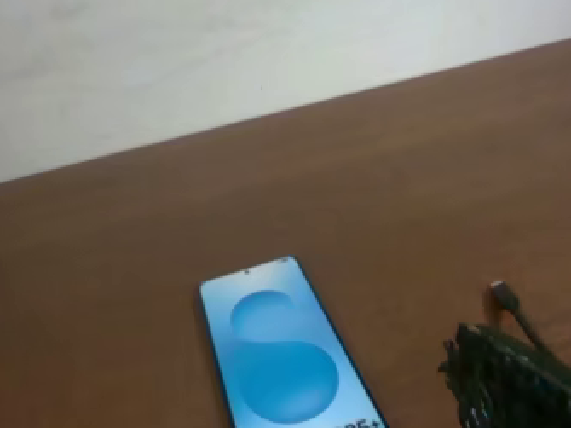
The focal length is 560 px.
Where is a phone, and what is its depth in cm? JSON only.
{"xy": [302, 406], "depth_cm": 29.5}
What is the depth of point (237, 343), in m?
0.344
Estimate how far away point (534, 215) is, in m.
0.400
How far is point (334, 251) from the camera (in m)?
0.412
